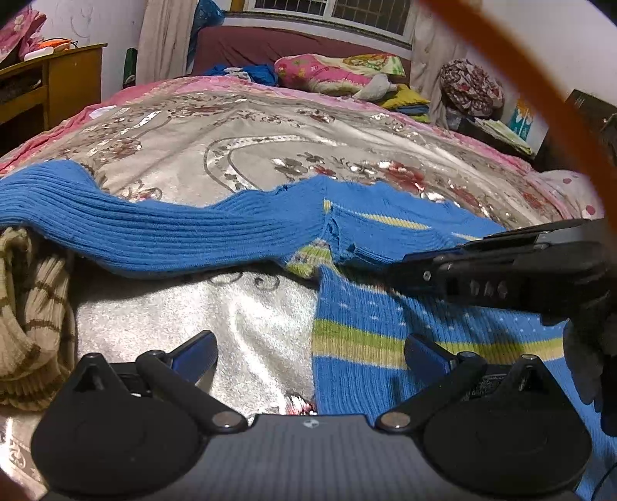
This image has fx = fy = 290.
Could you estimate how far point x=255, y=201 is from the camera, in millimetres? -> The depth is 249 millimetres.
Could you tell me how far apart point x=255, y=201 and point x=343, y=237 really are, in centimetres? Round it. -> My estimate is 8 centimetres.
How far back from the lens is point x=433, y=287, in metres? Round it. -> Estimated at 0.16 metres.
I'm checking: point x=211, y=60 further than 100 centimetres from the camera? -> Yes
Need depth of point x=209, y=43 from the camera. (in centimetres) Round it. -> Estimated at 152 centimetres.
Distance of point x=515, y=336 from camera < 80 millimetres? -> No
